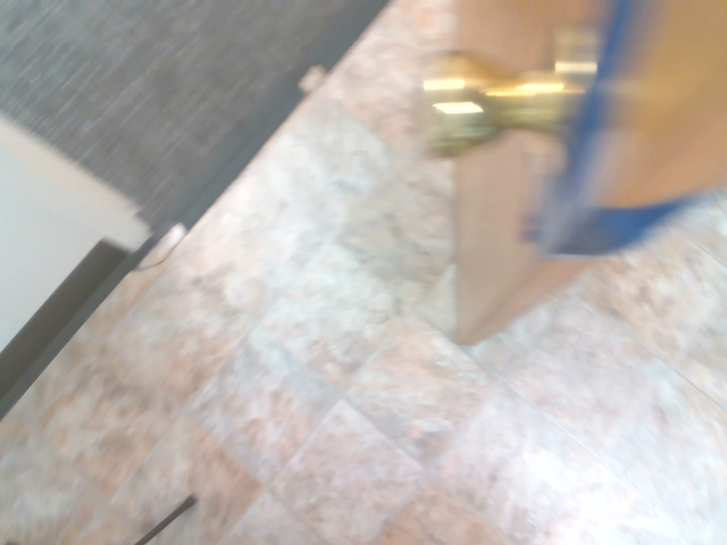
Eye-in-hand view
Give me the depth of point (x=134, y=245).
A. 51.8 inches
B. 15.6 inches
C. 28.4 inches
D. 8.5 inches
A.
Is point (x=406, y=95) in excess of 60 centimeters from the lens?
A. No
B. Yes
B.
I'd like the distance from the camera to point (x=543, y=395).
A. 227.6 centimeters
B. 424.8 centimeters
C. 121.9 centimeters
C.
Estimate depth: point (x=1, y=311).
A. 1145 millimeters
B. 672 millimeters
A.
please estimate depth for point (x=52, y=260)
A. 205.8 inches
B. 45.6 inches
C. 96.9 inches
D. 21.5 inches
B.
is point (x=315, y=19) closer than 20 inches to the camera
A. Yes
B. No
B.
